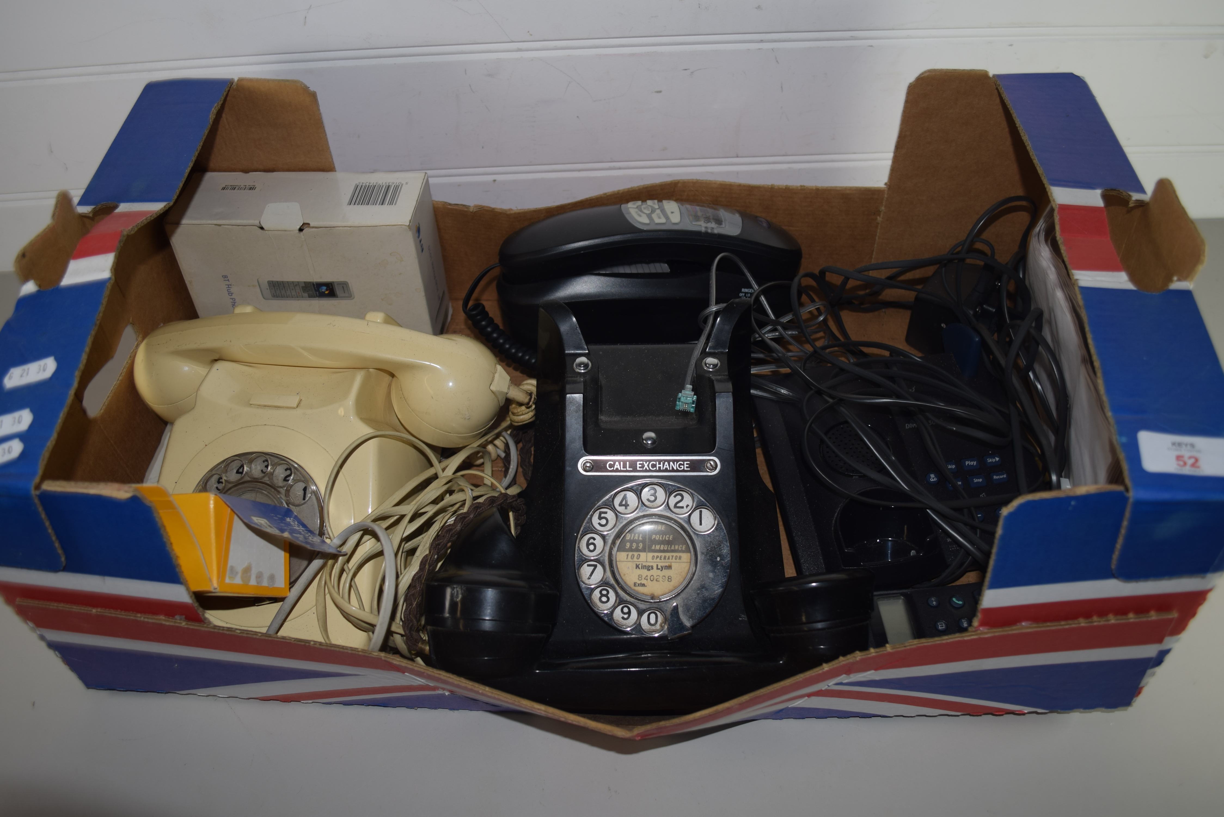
### Estimate the actual length of the white cardboard box at [312, 244]. Report lengths in centimetres. Tell me briefly.
Roughly 17.0 cm.

